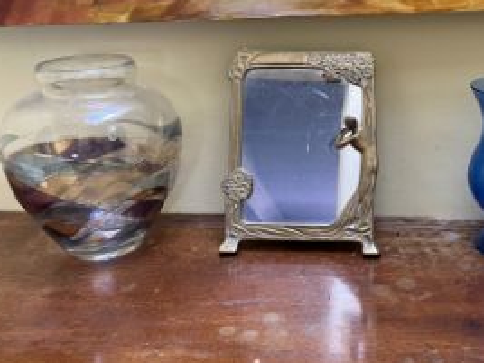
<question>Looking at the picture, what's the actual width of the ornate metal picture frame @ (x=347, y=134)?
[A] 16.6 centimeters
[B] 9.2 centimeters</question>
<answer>A</answer>
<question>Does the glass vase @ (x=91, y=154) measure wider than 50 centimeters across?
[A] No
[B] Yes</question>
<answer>A</answer>
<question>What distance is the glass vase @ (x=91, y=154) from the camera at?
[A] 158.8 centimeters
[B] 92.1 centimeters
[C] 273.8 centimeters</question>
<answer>B</answer>
